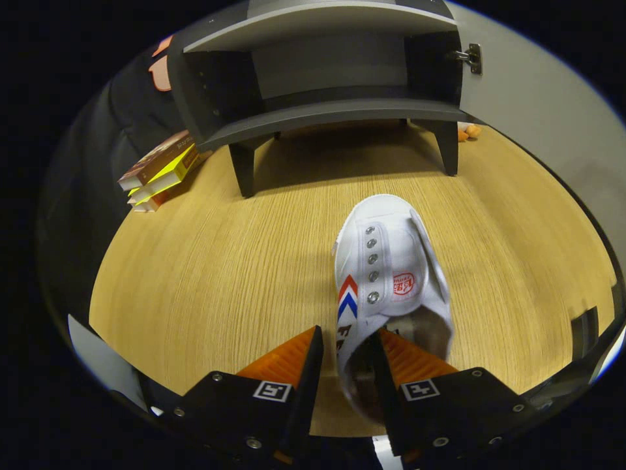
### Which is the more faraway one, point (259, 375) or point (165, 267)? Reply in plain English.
Point (165, 267) is the farther one.

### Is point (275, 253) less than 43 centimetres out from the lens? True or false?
True

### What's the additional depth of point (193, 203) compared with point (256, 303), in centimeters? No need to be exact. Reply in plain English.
Approximately 18 centimetres.

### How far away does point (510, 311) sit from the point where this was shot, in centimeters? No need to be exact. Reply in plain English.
I'd say 13 centimetres.

